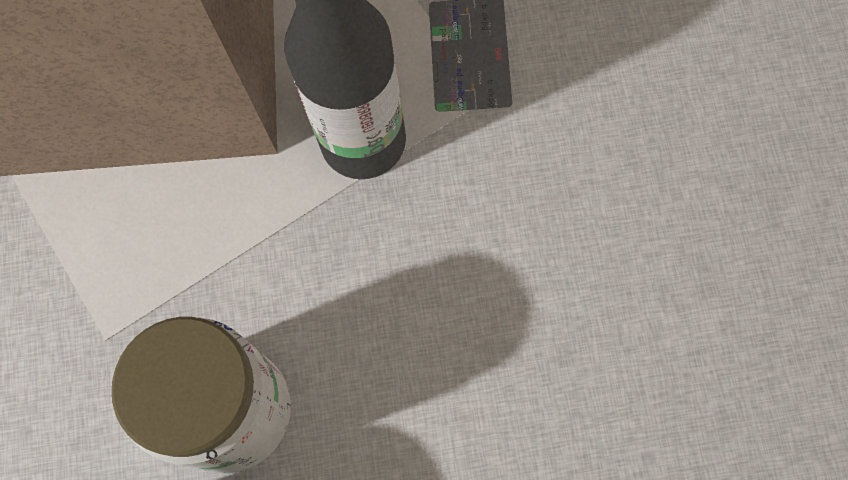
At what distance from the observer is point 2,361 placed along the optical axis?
2.090 ft

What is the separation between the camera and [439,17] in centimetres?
69.4

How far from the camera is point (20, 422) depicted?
24.61 inches

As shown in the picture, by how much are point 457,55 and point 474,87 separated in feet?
0.091

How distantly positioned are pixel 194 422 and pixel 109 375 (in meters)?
0.153

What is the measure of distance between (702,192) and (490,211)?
0.469 feet

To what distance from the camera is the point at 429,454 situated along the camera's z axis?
0.609 metres

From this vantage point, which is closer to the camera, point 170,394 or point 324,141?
point 170,394

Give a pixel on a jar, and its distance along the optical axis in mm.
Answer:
(200, 396), 508 mm

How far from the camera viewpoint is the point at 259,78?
2.041 ft

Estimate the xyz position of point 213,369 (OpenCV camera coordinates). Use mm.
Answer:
(-111, 69, 512)

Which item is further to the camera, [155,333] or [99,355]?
[99,355]

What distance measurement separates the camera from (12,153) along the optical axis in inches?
25.08

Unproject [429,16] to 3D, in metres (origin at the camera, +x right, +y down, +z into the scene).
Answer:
(0.004, -0.160, 0.694)

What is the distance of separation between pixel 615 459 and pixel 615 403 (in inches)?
1.37

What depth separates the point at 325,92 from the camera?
53.1 cm

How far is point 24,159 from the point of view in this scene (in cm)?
64.8

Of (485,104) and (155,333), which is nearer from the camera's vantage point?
(155,333)
